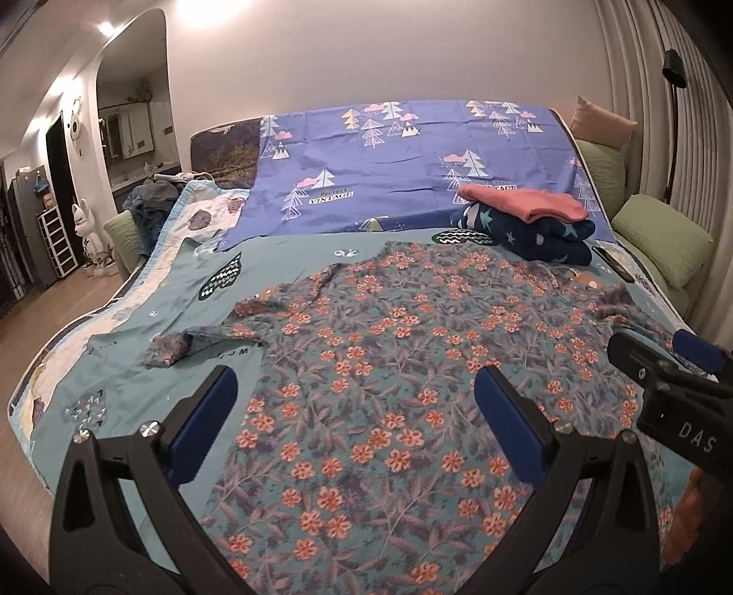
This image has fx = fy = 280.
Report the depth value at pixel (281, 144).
118.9 cm

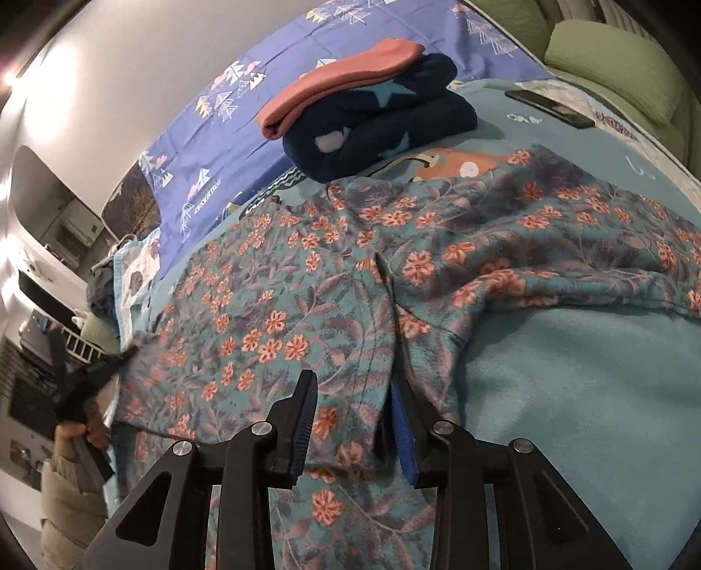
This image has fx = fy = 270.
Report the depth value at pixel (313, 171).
24.5 cm

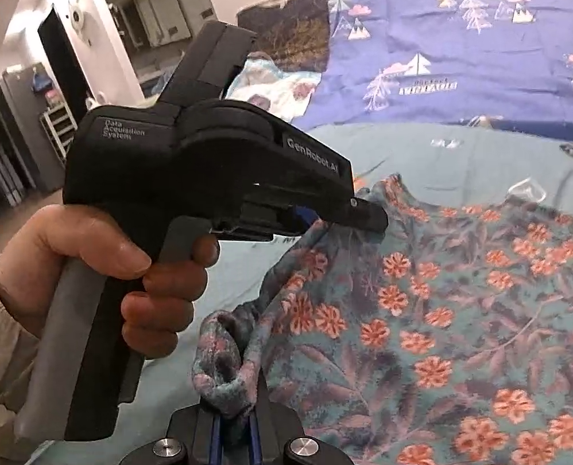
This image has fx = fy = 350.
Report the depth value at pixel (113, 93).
269.0 cm

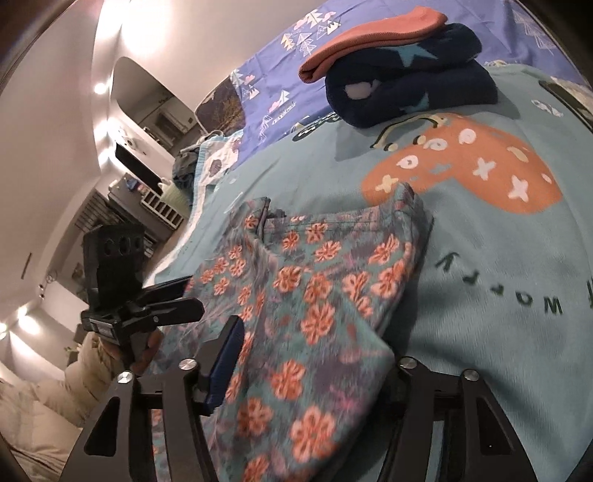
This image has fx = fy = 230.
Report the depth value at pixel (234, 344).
9.3 cm

